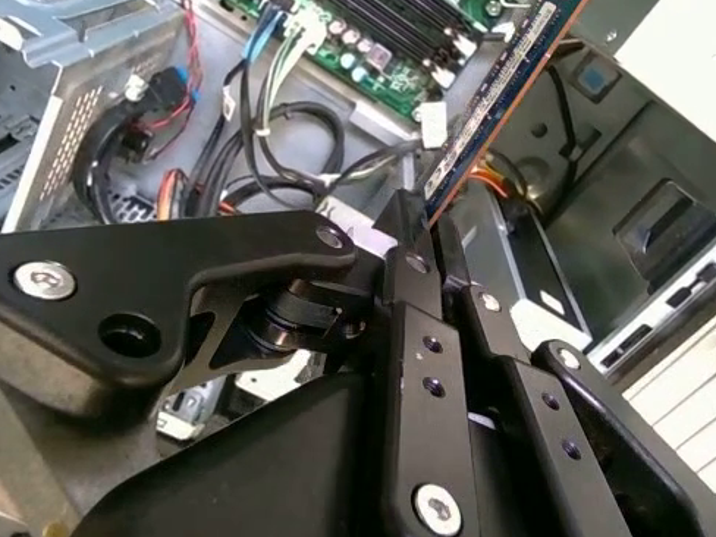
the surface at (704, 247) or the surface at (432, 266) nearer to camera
the surface at (432, 266)

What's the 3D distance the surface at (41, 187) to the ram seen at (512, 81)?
0.217 m

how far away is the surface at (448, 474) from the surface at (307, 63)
0.311 m

